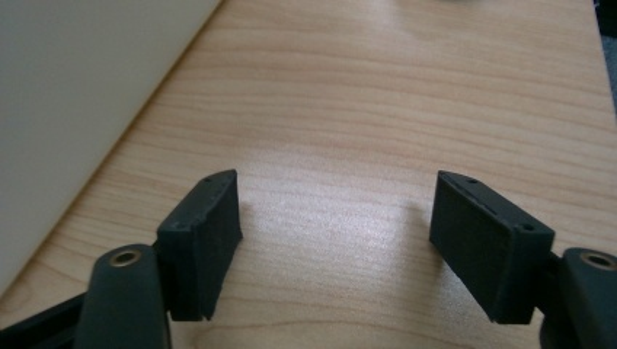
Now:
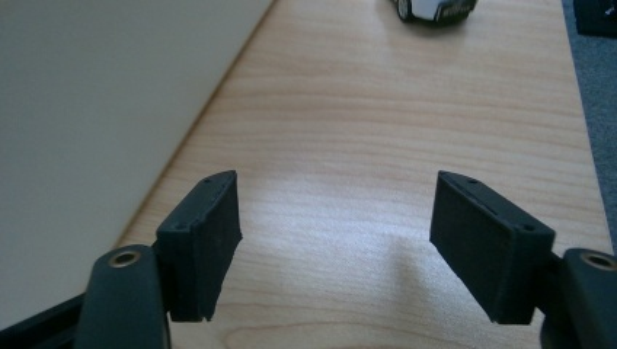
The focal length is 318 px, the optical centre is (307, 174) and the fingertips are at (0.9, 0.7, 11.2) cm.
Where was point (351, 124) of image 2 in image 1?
[353, 90]
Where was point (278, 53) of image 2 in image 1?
[269, 3]
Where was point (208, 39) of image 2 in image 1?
out of view
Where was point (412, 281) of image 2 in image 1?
[420, 274]
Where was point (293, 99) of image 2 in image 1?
[285, 57]
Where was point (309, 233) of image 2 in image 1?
[300, 214]
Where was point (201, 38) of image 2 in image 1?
out of view
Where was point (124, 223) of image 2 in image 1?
[74, 195]
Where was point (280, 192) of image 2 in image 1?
[267, 165]
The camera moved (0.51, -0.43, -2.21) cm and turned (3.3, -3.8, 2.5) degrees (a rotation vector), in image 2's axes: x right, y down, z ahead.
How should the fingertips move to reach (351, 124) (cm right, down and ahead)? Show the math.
In image 1: (353, 90)
Lens distortion: small
Corrected for the turn = (353, 90) rotated by (-3.3, 3.8, -2.5) degrees = (371, 106)
Disparity in x = 371 - 351 = 20 px
Pixels from centre = 371 - 307 = 64 px
Depth = (focal length · move right - pixels from centre · move ahead) / disparity = (318 · 0.51 - 64 · (-2.21)) / 20 = (162.18 - (-141.44)) / 20 = 303.62 / 20 = 15.2 cm
Right of the camera = (x - centre x) · depth / focal length = (351 - 307) · 15.2 / 318 = 2.1 cm
Down from the camera = (y - centre y) · depth / focal length = (124 - 174) · 15.2 / 318 = -2.4 cm
Offset = (right, down, depth) - fingertips = (2.1, -2.4, 15.2) - (0.9, 0.7, 11.2) = (1.2, -3.1, 4.0) cm
Would the fingertips close on that exact spot? no
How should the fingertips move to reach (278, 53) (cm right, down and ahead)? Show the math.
In image 1: (269, 3)
Lens distortion: small
Corrected for the turn = (269, 3) rotated by (-3.3, 3.8, -2.5) degrees = (284, 28)
Disparity in y = 28 - 53 = -25 px
Pixels from centre = 28 - 174 = -146 px
Depth = (focal length · move down - pixels from centre · move ahead) / disparity = (318 · (-0.43) - (-146) · (-2.21)) / (-25) = (-136.74 - 322.66) / (-25) = -459.4 / (-25) = 18.4 cm
Right of the camera = (x - centre x) · depth / focal length = (278 - 307) · 18.4 / 318 = -1.7 cm
Down from the camera = (y - centre y) · depth / focal length = (53 - 174) · 18.4 / 318 = -7.0 cm
Offset = (right, down, depth) - fingertips = (-1.7, -7.0, 18.4) - (0.9, 0.7, 11.2) = (-2.6, -7.7, 7.2) cm
Would the fingertips close on that exact spot? no
